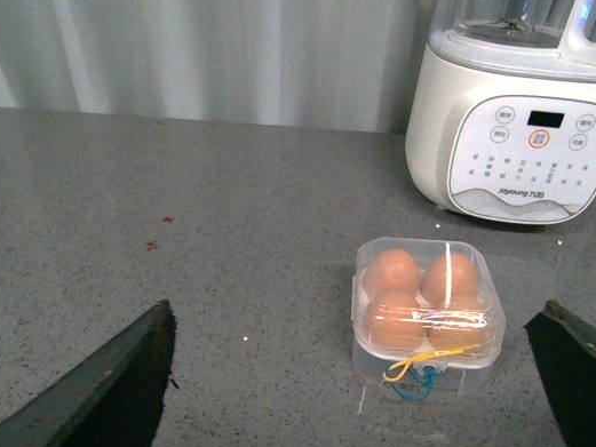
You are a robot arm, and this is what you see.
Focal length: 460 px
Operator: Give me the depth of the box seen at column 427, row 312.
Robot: 28.7 centimeters
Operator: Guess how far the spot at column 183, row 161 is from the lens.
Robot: 61.5 centimeters
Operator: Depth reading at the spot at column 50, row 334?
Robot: 34.2 centimeters
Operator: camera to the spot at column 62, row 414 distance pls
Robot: 6.6 centimeters
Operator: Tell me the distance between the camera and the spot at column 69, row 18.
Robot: 66.3 centimeters
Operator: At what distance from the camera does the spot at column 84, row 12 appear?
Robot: 65.6 centimeters
